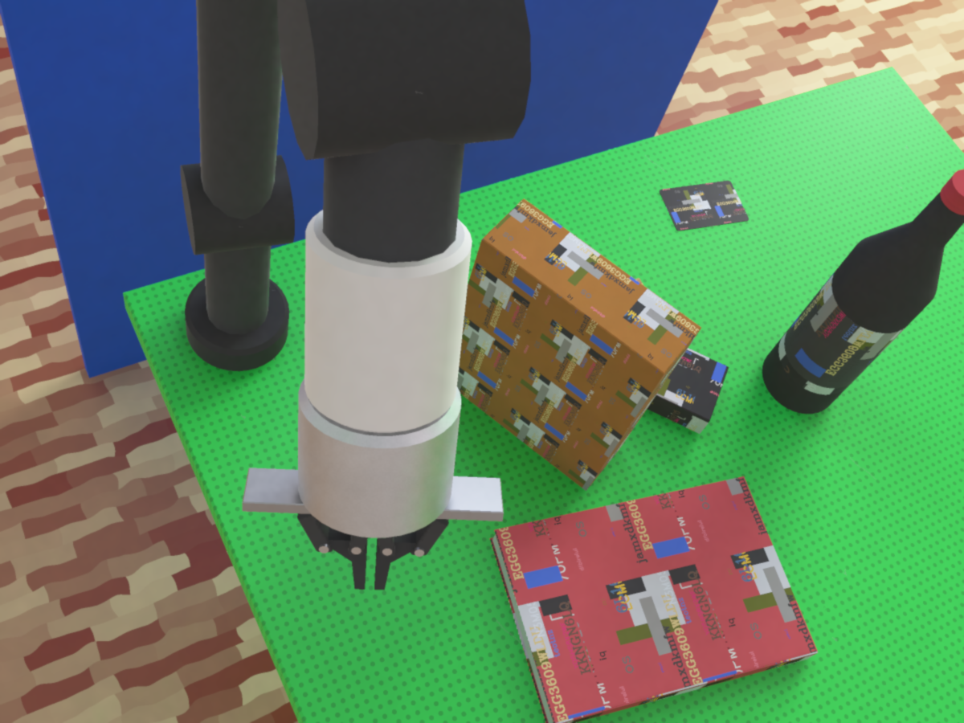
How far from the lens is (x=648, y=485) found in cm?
100.1

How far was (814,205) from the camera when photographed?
1.21 meters

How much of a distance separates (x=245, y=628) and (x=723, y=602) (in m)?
0.80

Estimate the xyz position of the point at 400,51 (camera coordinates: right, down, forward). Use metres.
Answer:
(-0.026, -0.100, 0.363)

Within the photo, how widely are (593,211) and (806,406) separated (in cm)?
28.7

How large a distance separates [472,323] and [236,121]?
0.28 meters

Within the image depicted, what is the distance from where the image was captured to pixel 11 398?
1.63 meters

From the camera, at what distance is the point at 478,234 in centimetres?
110.4

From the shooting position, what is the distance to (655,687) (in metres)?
0.89

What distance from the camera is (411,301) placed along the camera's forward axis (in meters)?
0.42

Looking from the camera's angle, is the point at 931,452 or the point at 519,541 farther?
the point at 931,452

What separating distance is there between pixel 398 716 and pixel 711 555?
29.6 cm

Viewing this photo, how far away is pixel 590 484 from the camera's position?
0.98 metres

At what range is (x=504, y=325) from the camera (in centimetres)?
89.3

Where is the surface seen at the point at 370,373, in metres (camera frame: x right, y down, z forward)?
(-0.043, 0.005, 0.437)

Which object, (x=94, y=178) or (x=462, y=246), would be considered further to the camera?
(x=94, y=178)
